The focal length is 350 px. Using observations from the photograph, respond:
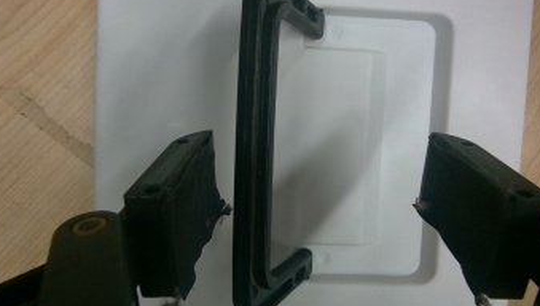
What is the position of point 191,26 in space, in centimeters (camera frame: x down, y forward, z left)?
(-5.1, 14.0, 3.1)

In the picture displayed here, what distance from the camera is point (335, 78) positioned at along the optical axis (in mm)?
141

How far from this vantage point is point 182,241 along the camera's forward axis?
79mm

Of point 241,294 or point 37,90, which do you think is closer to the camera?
point 241,294

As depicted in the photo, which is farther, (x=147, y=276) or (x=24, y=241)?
(x=24, y=241)

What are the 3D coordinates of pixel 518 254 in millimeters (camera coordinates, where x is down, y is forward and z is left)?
(21, 69, -52)

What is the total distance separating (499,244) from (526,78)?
0.10 metres

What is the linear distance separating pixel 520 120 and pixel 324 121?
81mm

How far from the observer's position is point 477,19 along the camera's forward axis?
0.445ft

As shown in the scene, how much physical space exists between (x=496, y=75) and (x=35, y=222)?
22.2cm

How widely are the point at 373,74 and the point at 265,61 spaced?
73 millimetres

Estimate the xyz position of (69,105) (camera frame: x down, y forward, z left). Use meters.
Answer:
(-0.023, 0.170, 0.096)

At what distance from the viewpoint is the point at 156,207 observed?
71 mm

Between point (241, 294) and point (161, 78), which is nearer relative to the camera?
point (241, 294)

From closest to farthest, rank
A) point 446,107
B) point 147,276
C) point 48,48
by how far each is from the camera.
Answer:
point 147,276
point 446,107
point 48,48

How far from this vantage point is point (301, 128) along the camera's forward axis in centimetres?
14.3

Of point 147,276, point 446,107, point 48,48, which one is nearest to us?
point 147,276

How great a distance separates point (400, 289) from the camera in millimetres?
145

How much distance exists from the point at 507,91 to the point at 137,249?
14.8 cm

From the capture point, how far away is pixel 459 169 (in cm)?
8.3

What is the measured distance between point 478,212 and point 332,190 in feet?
0.24

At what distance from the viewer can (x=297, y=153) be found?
0.14 m

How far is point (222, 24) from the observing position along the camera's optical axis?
140 mm
